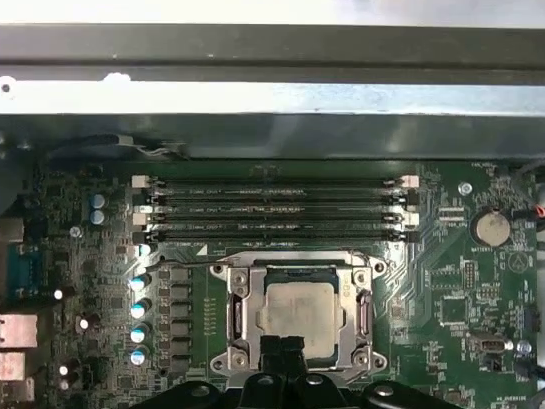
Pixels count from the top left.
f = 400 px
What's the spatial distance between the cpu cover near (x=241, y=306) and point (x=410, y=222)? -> Roughly 10.4 centimetres.
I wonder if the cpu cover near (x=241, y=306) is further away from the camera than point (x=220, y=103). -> yes
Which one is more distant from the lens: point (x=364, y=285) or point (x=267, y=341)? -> Point (x=364, y=285) is more distant.
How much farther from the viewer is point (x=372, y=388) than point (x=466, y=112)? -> Point (x=372, y=388) is farther by 2.3 centimetres.
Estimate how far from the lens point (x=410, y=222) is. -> It's about 21.9 centimetres away.
